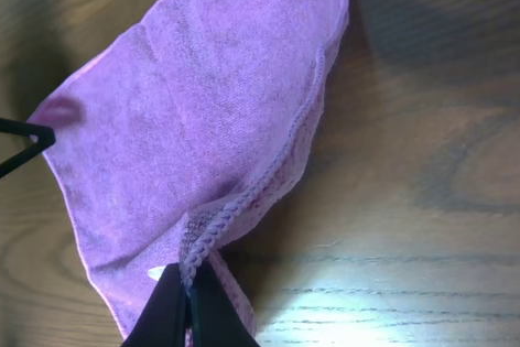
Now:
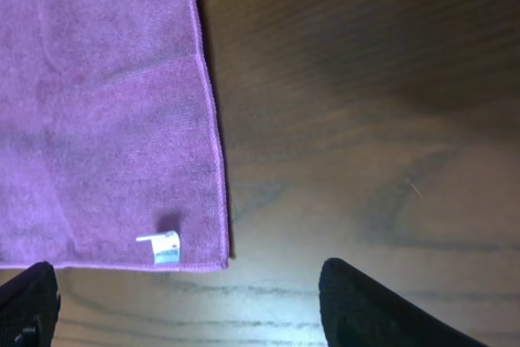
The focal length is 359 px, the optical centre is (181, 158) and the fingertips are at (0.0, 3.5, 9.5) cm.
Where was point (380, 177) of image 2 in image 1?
[436, 143]
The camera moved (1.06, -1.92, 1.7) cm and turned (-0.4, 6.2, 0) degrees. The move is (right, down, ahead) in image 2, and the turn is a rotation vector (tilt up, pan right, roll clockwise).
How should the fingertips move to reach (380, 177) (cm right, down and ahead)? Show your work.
Same point in image 1: (436, 143)
Lens distortion: small
Corrected for the turn = (436, 143) rotated by (0.4, -6.2, 0) degrees = (382, 142)
Shift in y = 142 − 177 = -35 px
Pixels from centre = 142 − 158 = -16 px
Depth = (focal length × move down − pixels from centre × move ahead) ÷ shift = (359 × (-1.92) − (-16) × 1.7) ÷ (-35) = (-689.28 − (-27.2)) ÷ (-35) = -662.08 ÷ (-35) = 18.9 cm
Right of the camera = (x − centre x) × depth ÷ focal length = (380 − 181) × 18.9 ÷ 359 = 10.5 cm
Down from the camera = (y − centre y) × depth ÷ focal length = (177 − 158) × 18.9 ÷ 359 = 1.0 cm
From the fingertips = (right, down, depth) − fingertips = (10.5, 1.0, 18.9) − (0.0, 3.5, 9.5) = (10.5, -2.5, 9.4) cm
Is that point where the fingertips would close? no
